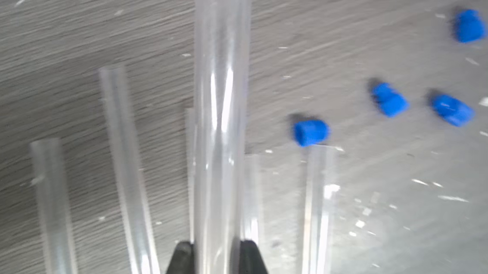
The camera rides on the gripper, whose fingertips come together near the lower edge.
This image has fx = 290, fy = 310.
the blue stopper seen at [311, 131] lateral side relative to the gripper:
Right
the test tube seen at [46, 151] left/right of gripper:
Left
tool tip to the blue stopper seen at [311, 131] along axis:
0.099 m
